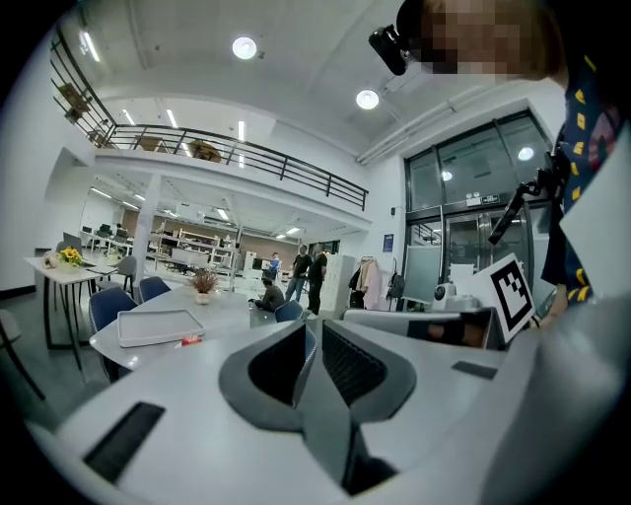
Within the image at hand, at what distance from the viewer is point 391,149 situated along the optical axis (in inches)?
130.69

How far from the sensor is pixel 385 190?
3.672 m

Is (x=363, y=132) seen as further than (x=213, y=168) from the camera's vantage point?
Yes

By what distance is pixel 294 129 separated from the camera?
3.490 m

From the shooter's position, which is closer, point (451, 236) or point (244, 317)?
point (244, 317)

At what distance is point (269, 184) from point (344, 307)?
3.789 metres

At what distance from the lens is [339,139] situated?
3836 mm

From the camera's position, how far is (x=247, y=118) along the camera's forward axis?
3.664 m

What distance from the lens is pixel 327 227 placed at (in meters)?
5.054

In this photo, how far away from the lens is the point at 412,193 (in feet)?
10.788

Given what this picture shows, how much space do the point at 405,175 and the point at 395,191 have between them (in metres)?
0.656

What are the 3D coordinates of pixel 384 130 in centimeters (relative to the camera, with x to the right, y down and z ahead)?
(205.1, -355.2, 351.1)

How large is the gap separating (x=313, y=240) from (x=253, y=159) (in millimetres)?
3831

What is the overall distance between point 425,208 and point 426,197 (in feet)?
1.037

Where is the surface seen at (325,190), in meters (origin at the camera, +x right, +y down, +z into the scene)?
(0.279, -1.535, 3.725)

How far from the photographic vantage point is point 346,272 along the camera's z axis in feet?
14.054

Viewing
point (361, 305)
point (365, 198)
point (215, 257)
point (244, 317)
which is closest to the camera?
point (244, 317)

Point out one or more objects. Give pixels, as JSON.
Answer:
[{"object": "tray", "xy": [159, 326]}, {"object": "apple", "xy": [190, 339]}]
